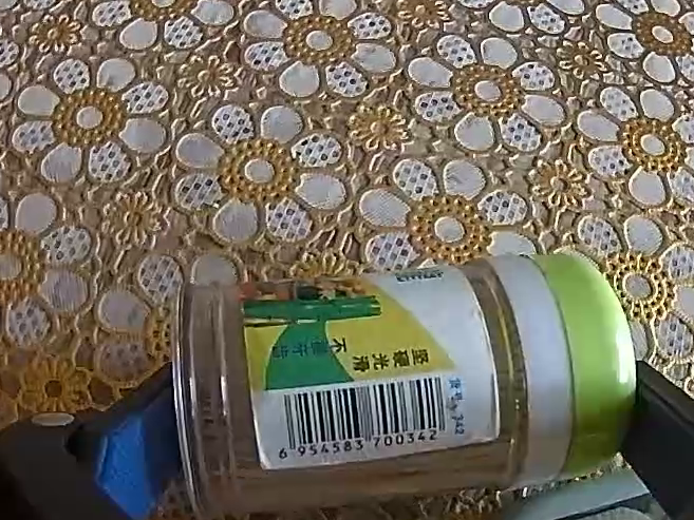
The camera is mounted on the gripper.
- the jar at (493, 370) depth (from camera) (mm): 126
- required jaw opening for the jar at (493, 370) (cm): 3.8
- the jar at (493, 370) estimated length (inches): 3.0
